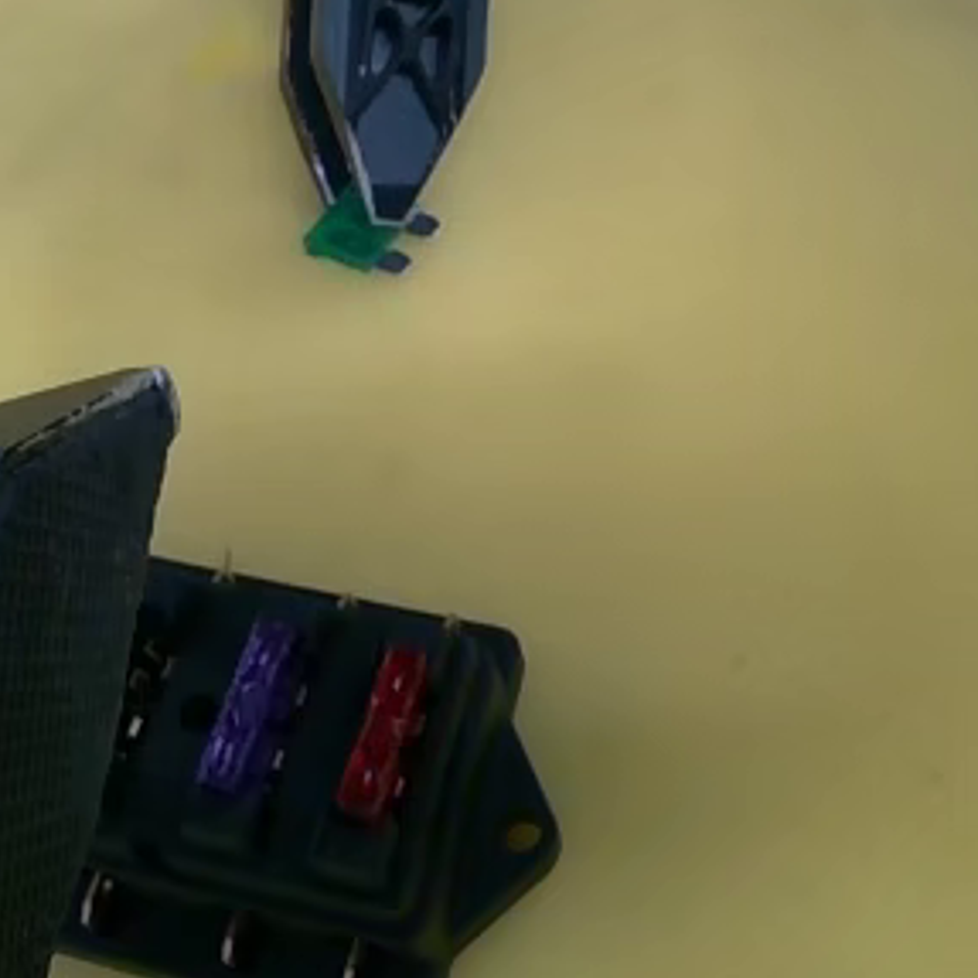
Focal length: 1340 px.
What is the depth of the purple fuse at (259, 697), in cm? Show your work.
Physical span ≈ 1.9 cm
Edges: (224, 792), (287, 626)
Span in pixels = sqrt((287 - 224)^2 + (792 - 626)^2) = 178 px
Distance from the camera = focal length * physical span / span in pixels = 1340 * 1.9 / 178 = 14.3 cm
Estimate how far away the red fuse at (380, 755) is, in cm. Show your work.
Physical span ≈ 1.9 cm
Edges: (360, 818), (416, 650)
Span in pixels = sqrt((416 - 360)^2 + (818 - 650)^2) = 177 px
Distance from the camera = focal length * physical span / span in pixels = 1340 * 1.9 / 177 = 14.4 cm
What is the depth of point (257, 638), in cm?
15.5
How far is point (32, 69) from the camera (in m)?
0.255
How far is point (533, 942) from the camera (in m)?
0.166
